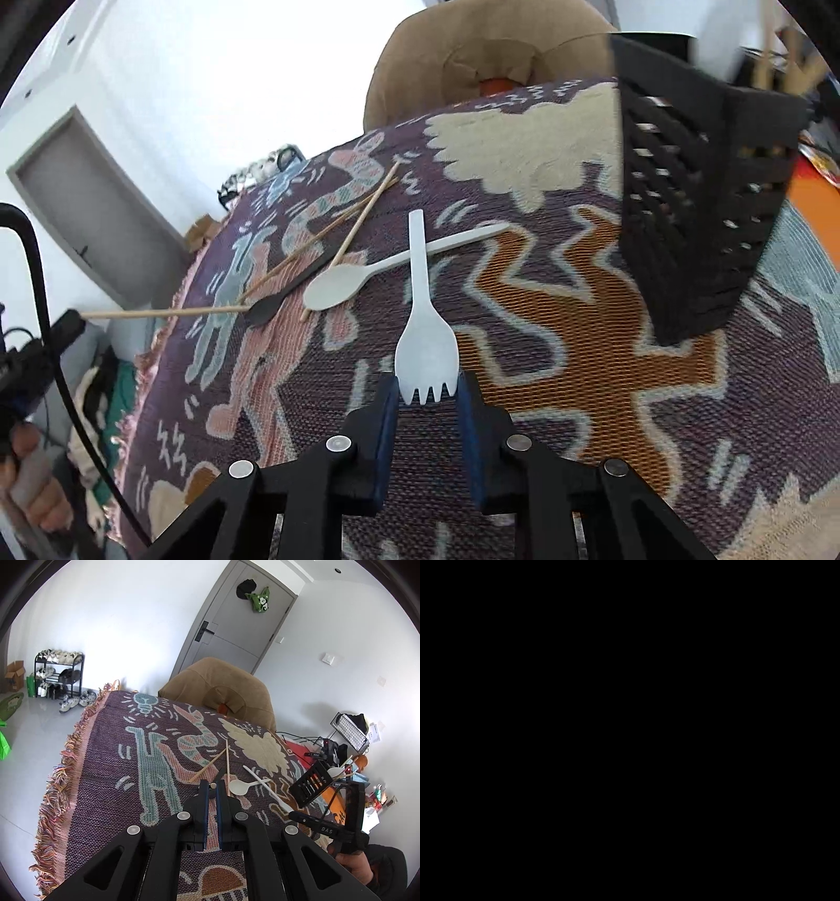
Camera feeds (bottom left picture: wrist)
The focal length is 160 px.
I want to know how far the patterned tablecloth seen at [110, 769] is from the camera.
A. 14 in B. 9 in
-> B
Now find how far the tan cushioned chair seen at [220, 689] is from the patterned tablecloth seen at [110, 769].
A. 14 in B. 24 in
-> B
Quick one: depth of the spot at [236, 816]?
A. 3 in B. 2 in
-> A
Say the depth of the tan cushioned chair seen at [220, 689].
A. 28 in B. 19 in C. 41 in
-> A
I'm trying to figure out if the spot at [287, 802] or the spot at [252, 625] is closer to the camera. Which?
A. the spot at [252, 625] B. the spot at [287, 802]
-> B
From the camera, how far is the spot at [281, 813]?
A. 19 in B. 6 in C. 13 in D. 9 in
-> C
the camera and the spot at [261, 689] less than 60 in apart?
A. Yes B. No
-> A
